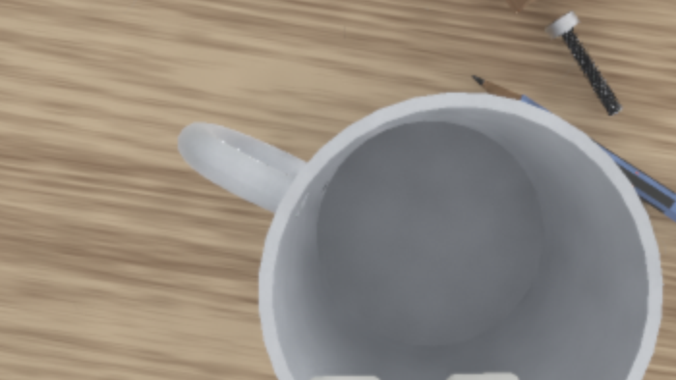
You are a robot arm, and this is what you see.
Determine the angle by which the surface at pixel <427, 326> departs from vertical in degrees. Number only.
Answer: 90
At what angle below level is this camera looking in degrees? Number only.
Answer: 85
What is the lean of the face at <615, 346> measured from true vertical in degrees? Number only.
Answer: 0
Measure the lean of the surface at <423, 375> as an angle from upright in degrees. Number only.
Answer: 0
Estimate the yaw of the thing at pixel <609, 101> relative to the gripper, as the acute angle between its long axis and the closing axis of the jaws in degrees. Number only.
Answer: 57
